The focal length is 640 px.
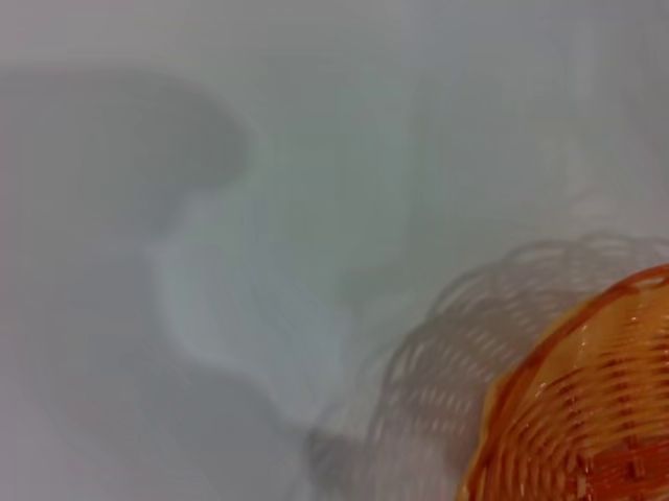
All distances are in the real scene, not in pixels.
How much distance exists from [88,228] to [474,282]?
12.7 cm

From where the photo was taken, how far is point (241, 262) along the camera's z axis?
0.648ft

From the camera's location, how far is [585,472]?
216 millimetres

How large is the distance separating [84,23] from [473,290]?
0.150 metres

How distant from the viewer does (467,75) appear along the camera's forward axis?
22.8 cm

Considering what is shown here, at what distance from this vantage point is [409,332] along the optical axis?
0.699ft

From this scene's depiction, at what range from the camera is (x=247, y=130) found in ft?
0.661

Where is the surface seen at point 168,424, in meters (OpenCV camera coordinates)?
(-0.046, 0.050, 0.187)

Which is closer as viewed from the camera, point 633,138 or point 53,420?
point 53,420

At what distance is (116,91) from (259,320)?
0.266 ft

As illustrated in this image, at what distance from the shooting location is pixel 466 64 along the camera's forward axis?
22.8 cm

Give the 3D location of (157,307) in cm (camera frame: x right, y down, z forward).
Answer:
(-5.0, 1.6, 18.9)

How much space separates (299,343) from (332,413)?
25 mm

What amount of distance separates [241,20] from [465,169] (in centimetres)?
9.0

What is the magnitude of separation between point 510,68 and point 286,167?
9.4 centimetres

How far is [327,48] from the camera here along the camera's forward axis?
0.696 ft

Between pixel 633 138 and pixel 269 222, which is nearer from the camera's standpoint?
pixel 269 222

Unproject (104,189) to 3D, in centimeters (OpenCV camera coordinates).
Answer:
(-6.5, -1.9, 18.7)

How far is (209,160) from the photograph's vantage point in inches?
7.76

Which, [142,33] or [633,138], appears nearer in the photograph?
[142,33]

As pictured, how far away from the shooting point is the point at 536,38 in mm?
238
